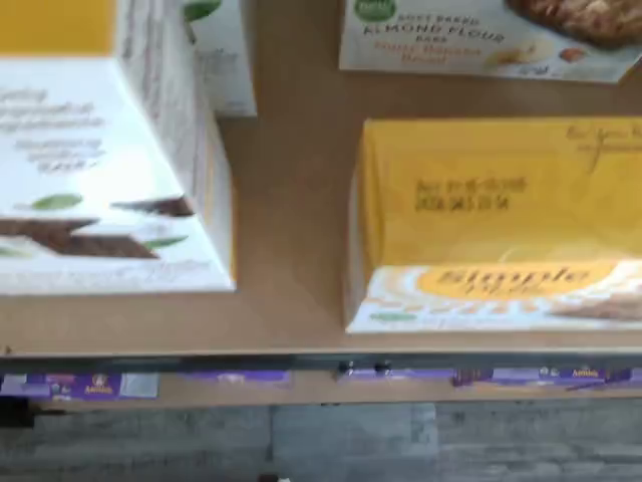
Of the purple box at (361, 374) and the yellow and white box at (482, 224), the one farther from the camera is the purple box.
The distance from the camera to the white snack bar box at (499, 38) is 295 mm.
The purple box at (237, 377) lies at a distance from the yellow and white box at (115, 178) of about 611 mm.
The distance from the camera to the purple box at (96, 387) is 714 mm.
